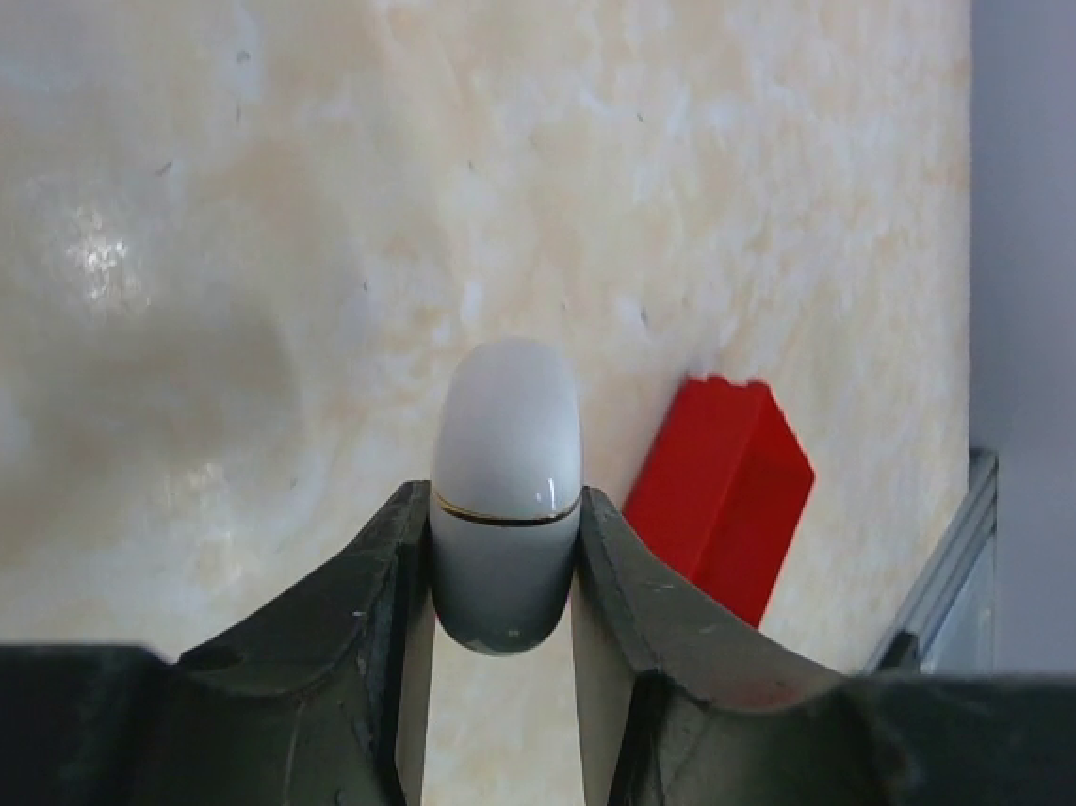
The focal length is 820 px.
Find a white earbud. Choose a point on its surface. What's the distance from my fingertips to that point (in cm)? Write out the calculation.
Where the fingertips would meet: at (499, 509), depth ≈ 14.9 cm
White earbud: at (505, 469), depth ≈ 11.0 cm
Ahead = object depth − fingertip depth = 11.0 − 14.9 = -3.9 cm
Right of the fingertips ≈ 0.1 cm
Down from the fingertips ≈ -1.0 cm
Total distance = √(ahead² + right² + down²) = √((-3.9)² + 0.1² + (-1.0)²) = 4.0 cm
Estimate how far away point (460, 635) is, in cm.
12.1
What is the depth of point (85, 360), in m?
0.151
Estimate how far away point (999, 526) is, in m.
0.699
